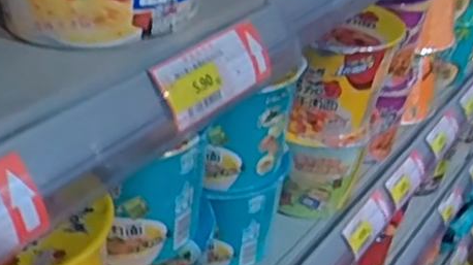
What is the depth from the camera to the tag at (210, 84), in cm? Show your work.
Edge pixels: (165, 103), (266, 47)
Actual size across the line of sight ≈ 6.6 cm
Size in pixels = √((266 - 165)² + (103 - 47)²) = 115 px
Focal length ≈ 650 px
Depth = focal length × actual size / size in pixels = 650 × 6.6 / 115 = 37.3 cm
